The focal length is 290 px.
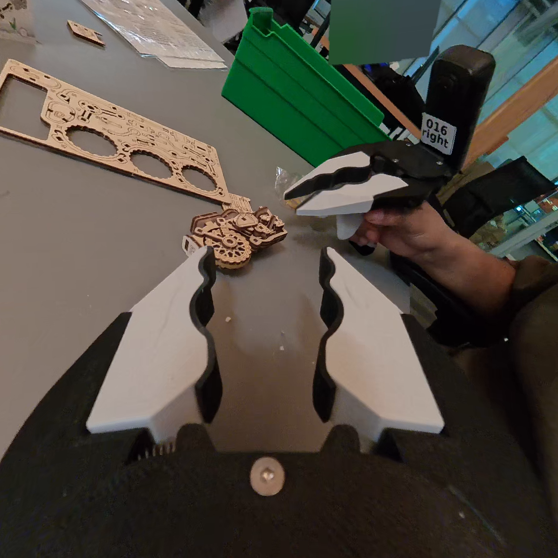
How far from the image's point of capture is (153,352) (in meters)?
0.077

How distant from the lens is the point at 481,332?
0.408 metres

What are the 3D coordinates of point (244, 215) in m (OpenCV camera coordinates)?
(-0.027, -0.048, 0.222)

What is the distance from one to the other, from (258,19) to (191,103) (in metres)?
0.197

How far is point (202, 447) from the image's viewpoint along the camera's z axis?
57 mm

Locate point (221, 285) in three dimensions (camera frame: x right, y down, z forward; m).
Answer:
(-0.041, 0.004, 0.208)

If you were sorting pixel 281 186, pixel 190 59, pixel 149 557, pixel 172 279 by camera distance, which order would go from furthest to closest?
pixel 190 59, pixel 281 186, pixel 172 279, pixel 149 557

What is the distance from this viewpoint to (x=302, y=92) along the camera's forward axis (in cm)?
39.8

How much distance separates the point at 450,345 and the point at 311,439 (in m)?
0.347

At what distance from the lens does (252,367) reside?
0.605 feet

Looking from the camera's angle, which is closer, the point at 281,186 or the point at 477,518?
the point at 477,518

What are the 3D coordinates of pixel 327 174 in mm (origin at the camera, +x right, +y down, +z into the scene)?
(43, -95, 264)

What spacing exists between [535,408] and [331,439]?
24.0 centimetres

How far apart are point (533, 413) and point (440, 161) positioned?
0.221 metres

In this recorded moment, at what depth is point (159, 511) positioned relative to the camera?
4.6 cm

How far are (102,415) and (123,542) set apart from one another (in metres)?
0.027

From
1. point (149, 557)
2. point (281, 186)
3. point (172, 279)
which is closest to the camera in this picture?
point (149, 557)

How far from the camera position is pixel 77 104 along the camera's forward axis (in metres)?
0.220

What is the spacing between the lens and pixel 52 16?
274mm

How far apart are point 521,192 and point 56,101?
2440mm

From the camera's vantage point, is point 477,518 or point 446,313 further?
point 446,313

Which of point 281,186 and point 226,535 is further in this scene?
point 281,186

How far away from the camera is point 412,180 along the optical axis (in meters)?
0.265
